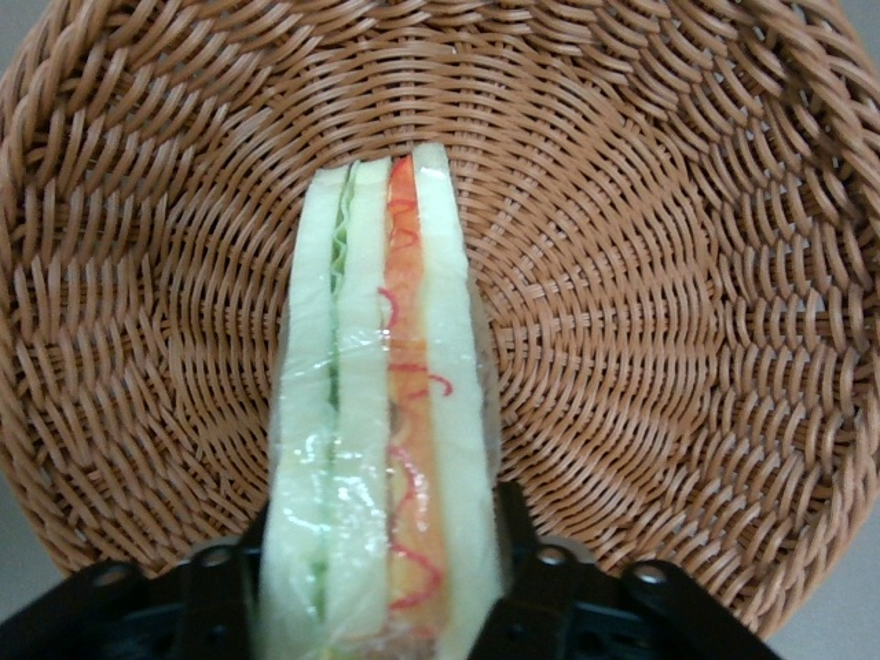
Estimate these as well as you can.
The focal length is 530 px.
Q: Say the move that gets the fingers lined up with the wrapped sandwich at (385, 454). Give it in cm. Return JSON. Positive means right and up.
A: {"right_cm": -0.2, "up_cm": 3.0}
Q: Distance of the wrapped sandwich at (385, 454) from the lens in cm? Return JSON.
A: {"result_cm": 12.8}
